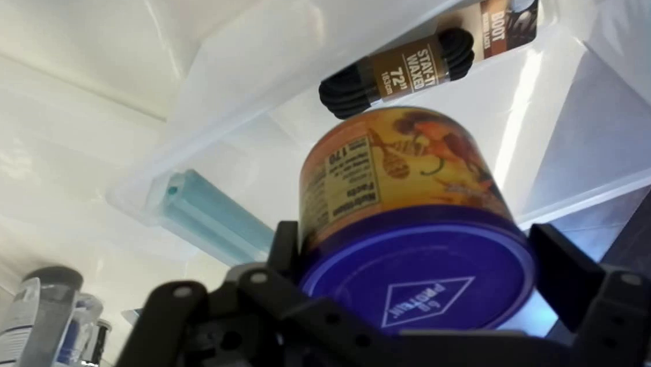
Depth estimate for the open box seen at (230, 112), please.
Approx. 16.9 centimetres
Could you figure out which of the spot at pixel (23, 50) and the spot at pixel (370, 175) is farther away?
The spot at pixel (23, 50)
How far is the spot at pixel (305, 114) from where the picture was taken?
Approx. 32.9 centimetres
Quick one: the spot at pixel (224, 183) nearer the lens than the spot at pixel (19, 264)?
Yes
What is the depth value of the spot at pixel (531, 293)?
Approx. 14.6 centimetres
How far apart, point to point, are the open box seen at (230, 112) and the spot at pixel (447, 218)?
Approx. 9.4 centimetres
